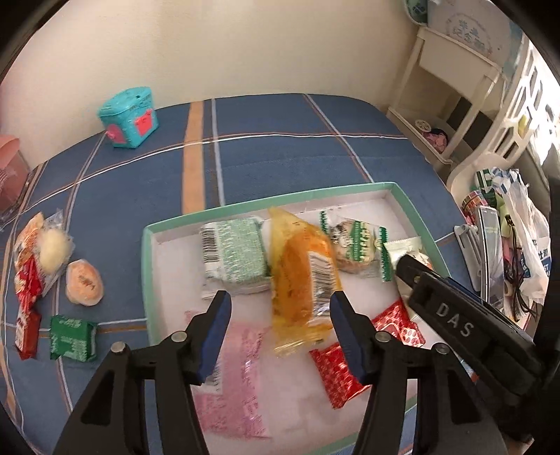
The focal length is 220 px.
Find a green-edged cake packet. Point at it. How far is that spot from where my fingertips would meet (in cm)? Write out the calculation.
Where the fingertips would meet: pixel (278, 296), depth ≈ 13.1 cm
Green-edged cake packet: pixel (234, 256), depth ≈ 16.9 cm
Forward = object depth − fingertip depth = 16.9 − 13.1 = 3.8 cm
Right of the fingertips ≈ -3.5 cm
Down from the fingertips ≈ -2.2 cm
Distance = √(forward² + right² + down²) = √(3.8² + (-3.5)² + (-2.2)²) = 5.6 cm
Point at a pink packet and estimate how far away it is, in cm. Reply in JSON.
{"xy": [226, 401], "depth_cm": 10.8}
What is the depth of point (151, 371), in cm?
6.0
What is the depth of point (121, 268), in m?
0.177
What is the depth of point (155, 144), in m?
0.265
